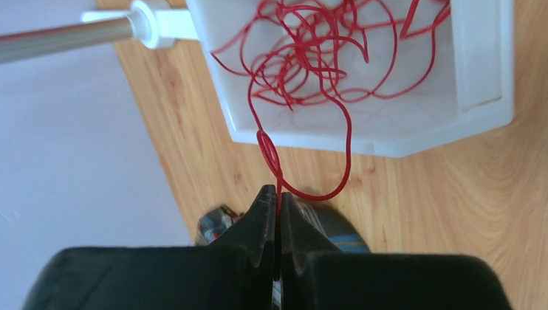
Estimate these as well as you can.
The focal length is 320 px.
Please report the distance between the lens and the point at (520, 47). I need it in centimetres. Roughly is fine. 17cm
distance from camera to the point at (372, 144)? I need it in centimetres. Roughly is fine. 17cm
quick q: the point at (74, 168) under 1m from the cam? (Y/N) Y
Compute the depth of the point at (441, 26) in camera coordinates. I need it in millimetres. 188mm
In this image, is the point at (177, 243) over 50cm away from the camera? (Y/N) Y
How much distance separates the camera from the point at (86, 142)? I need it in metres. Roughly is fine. 0.52m
